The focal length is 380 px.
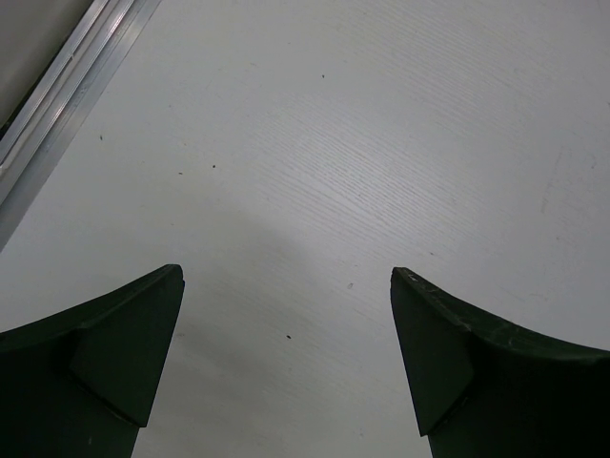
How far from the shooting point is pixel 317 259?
30.8cm

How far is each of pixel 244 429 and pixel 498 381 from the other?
27.7cm

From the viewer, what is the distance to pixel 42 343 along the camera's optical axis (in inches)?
2.85

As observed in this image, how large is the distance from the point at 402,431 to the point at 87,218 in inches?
12.23

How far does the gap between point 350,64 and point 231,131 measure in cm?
11.6

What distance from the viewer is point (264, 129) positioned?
309mm

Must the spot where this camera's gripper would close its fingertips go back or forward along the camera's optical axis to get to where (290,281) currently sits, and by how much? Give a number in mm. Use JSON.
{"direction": "forward", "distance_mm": 156}

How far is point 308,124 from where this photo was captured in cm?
31.2

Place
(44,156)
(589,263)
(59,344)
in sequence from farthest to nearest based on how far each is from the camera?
(589,263)
(44,156)
(59,344)

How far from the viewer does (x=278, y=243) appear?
12.06 inches

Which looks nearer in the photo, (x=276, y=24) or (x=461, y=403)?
(x=461, y=403)

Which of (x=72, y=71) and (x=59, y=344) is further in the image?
(x=72, y=71)

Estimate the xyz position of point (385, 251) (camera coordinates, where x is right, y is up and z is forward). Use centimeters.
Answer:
(7.3, -1.6, 31.2)

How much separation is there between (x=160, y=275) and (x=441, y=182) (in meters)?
0.26

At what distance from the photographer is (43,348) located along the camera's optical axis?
72 mm

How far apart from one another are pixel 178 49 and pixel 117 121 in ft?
0.26

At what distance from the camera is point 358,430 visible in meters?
0.30

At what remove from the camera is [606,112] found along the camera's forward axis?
33.2 cm

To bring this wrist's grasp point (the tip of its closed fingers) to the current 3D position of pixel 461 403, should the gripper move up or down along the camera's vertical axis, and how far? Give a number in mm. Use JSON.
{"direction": "down", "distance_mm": 22}

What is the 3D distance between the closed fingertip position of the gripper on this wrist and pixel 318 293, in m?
0.16

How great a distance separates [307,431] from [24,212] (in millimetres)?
287

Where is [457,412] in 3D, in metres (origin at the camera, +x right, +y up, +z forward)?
(0.037, -0.042, 0.086)

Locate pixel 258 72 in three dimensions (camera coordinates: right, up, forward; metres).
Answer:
(-0.032, 0.133, 0.310)

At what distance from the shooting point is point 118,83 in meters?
0.30

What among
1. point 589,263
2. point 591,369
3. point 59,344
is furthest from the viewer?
point 589,263

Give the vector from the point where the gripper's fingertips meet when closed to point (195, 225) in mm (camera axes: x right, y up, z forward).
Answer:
(-77, 22, 153)

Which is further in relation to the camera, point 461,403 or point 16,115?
point 16,115
